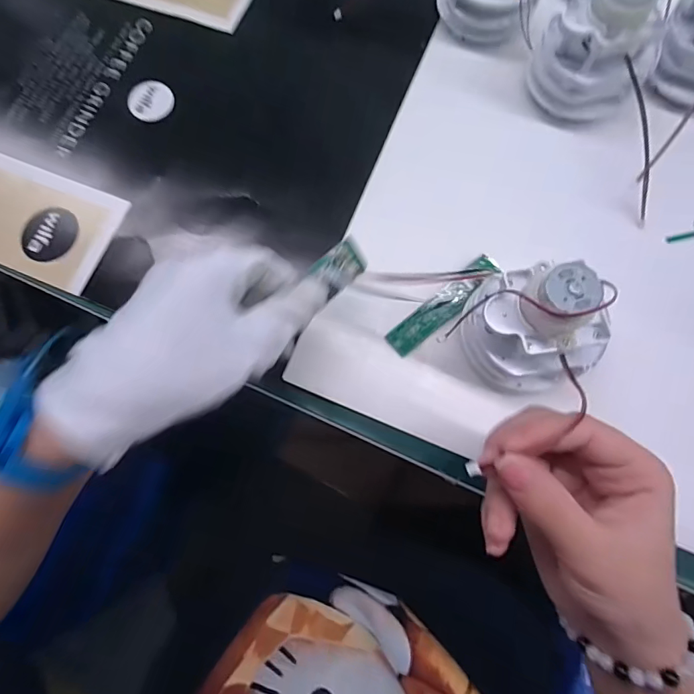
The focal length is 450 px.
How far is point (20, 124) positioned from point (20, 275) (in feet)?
0.404

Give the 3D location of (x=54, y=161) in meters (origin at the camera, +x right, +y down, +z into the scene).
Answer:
(-0.217, -0.138, 0.312)

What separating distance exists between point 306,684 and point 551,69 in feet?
1.290

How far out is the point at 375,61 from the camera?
1.061ft

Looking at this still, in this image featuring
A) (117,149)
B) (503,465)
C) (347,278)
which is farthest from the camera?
(117,149)

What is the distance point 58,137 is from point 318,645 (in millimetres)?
389

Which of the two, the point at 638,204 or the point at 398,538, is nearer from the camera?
the point at 638,204

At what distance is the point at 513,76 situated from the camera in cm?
32.9

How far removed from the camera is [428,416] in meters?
0.277

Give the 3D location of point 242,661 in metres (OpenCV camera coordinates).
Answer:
(-0.057, 0.167, 0.251)

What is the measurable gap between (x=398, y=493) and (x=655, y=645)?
25.1 centimetres

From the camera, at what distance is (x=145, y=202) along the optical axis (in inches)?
12.05

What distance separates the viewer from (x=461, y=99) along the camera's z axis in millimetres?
341

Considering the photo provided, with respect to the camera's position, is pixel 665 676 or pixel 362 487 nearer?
pixel 665 676

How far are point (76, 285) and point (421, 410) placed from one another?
244 mm

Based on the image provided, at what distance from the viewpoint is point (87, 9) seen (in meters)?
0.347

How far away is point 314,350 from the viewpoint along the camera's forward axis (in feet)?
0.915

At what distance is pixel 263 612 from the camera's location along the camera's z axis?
28.9 centimetres

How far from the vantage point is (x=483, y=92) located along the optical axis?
1.104 feet

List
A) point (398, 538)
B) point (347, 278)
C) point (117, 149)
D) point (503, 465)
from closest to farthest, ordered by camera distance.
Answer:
point (503, 465), point (347, 278), point (117, 149), point (398, 538)

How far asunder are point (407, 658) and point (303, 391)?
7.54 inches

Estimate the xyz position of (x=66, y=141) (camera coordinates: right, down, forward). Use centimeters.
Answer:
(-21.2, -15.6, 31.8)

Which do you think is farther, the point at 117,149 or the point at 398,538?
the point at 398,538
